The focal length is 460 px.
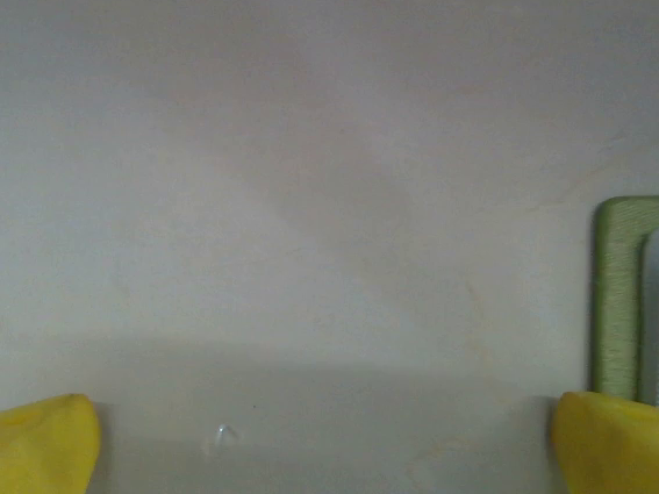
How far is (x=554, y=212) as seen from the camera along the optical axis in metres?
0.095

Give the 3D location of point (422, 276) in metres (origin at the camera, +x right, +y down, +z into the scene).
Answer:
(0.019, 0.006, 0.096)

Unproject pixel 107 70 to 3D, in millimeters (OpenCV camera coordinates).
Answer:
(-47, -38, 95)

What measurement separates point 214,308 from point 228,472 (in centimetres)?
3.7

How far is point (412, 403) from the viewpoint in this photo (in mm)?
98

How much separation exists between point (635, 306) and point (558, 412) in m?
0.027

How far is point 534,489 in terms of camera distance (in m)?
0.098

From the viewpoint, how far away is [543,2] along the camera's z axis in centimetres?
9.3

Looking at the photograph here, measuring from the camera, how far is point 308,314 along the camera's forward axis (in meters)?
0.097

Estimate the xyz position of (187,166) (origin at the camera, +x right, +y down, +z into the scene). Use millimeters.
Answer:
(-30, -17, 96)

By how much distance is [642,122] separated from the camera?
0.307 ft

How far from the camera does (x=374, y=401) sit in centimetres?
9.8

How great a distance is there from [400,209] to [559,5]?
0.052 meters

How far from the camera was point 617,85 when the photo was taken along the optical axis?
0.306ft

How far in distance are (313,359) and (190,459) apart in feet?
0.117

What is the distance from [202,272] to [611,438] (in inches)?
3.21

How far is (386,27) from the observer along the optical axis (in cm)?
9.4

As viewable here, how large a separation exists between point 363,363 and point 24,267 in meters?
0.077
